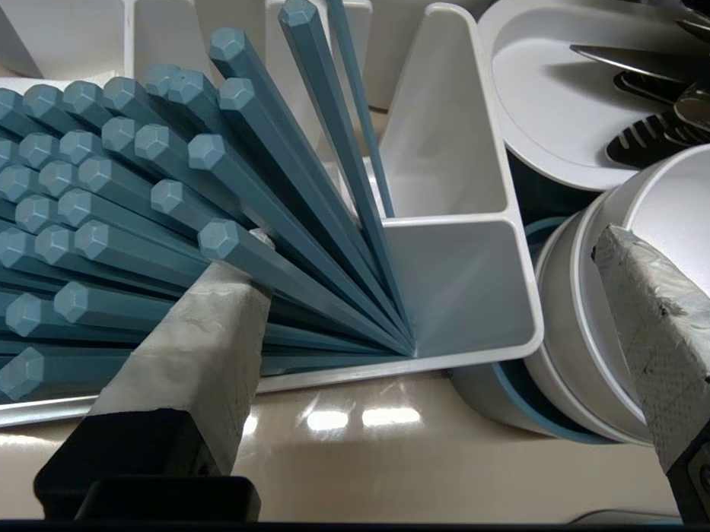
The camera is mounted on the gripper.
Prompt: Who's closer to the camera, the point at (543, 103) or the point at (469, 52)?
Response: The point at (469, 52)

Prompt: Need depth of the point at (87, 208) from the camera.
Response: Approximately 9.2 centimeters

Prompt: How far away from the viewer does the point at (14, 46) sit?
Response: Approximately 21.1 centimeters

Prompt: farther from camera: the point at (189, 88) or the point at (323, 419)?
Response: The point at (323, 419)

